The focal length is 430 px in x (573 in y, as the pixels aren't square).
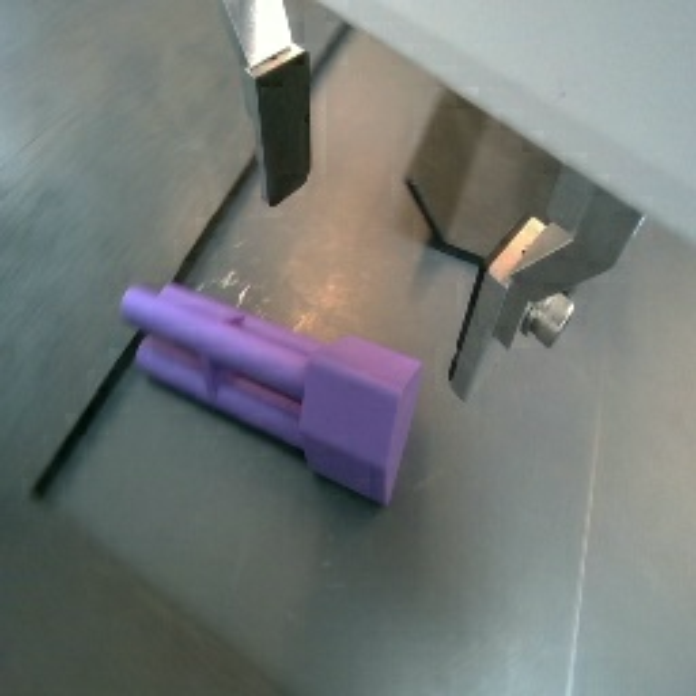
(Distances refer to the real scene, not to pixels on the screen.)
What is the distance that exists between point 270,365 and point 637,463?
0.18 metres

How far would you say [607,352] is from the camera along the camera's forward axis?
0.24m

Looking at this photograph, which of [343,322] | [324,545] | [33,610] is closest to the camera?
[33,610]

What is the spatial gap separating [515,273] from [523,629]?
0.13 m

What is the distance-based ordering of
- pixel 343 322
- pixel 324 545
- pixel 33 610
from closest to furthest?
pixel 33 610 → pixel 324 545 → pixel 343 322

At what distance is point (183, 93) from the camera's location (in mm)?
285

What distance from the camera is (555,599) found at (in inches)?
7.23

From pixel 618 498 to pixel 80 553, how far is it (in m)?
0.25

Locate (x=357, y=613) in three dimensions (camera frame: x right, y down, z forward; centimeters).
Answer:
(0.8, 8.6, 18.6)

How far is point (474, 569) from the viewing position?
19.1 centimetres

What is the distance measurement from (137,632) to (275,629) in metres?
0.06

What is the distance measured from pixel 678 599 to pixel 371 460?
5.51 inches

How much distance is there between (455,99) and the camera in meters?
0.29

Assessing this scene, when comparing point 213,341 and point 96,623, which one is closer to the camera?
point 96,623

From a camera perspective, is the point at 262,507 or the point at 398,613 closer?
the point at 398,613

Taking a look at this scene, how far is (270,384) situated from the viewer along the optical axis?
7.73 inches

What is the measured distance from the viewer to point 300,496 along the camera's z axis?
21.0 cm

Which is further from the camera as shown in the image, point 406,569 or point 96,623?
point 406,569

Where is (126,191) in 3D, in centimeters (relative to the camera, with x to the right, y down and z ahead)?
(-12.9, -7.2, 25.5)

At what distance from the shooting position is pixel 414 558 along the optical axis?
19.5 cm

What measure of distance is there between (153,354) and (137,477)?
0.05 metres

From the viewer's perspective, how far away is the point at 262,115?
0.465 feet

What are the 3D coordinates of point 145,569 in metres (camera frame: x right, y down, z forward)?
(-0.092, 0.077, 0.199)
